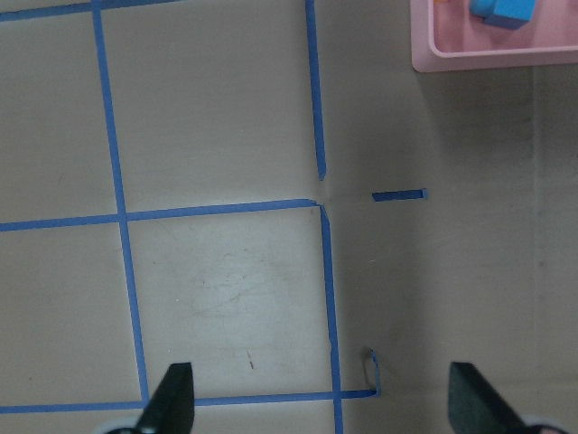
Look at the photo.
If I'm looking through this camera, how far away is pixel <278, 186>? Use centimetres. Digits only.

48.4

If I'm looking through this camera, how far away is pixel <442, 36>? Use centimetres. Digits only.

45.1

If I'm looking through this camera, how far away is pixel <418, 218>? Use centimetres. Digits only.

48.0

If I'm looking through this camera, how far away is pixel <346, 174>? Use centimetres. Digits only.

47.8

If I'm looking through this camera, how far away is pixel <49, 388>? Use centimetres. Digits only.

53.1

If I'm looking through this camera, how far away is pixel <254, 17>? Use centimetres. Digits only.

46.2

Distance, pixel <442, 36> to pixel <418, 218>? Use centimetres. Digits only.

19.9

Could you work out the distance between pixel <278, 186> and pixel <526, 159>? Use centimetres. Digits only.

27.8

